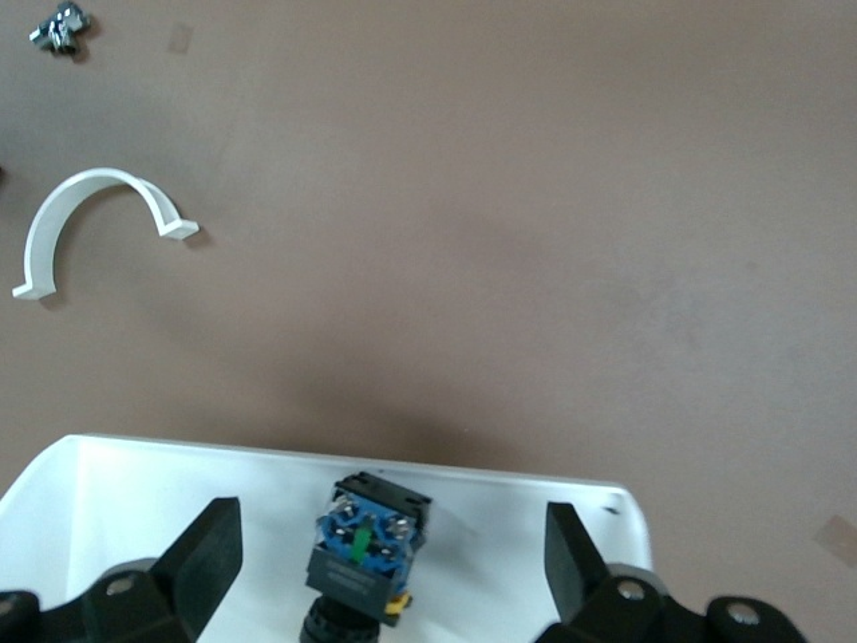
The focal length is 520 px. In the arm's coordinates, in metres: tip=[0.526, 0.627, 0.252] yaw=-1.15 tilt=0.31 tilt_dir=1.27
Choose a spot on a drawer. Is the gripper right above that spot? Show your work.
Drawer: at (147, 503)
Going straight down, the gripper lands at: (430, 481)
Offset right in the picture ≈ -0.139 m
Offset up in the picture ≈ -0.016 m
Picture right, in the arm's axes = (cos(yaw), sin(yaw)) = (cos(-1.15), sin(-1.15)) = (0.408, -0.913)
Picture up, in the arm's axes = (-sin(yaw), cos(yaw)) = (0.913, 0.408)
Move = offset right × picture right + offset up × picture up = -0.139 × (0.408, -0.913) + (-0.016) × (0.913, 0.408) = (-0.071, 0.120) m
Goal = tip + move = (0.526, 0.627) + (-0.071, 0.120) = (0.455, 0.747) m
Length of the move = √((-0.071)² + 0.120²) = 0.139 m
Lined up (within 0.02 m)? 0.139 ≥ 0.02, so no
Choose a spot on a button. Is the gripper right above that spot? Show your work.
Button: at (388, 525)
Going straight down, the gripper lands at: (430, 481)
Offset right in the picture ≈ -0.011 m
Offset up in the picture ≈ -0.012 m
Picture right, in the arm's axes = (cos(yaw), sin(yaw)) = (cos(-1.15), sin(-1.15)) = (0.408, -0.913)
Picture up, in the arm's axes = (-sin(yaw), cos(yaw)) = (0.913, 0.408)
Move = offset right × picture right + offset up × picture up = -0.011 × (0.408, -0.913) + (-0.012) × (0.913, 0.408) = (-0.015, 0.005) m
Goal = tip + move = (0.526, 0.627) + (-0.015, 0.005) = (0.511, 0.632) m
Length of the move = √((-0.015)² + 0.005²) = 0.016 m
Lined up (within 0.02 m)? 0.016 < 0.02, so yes
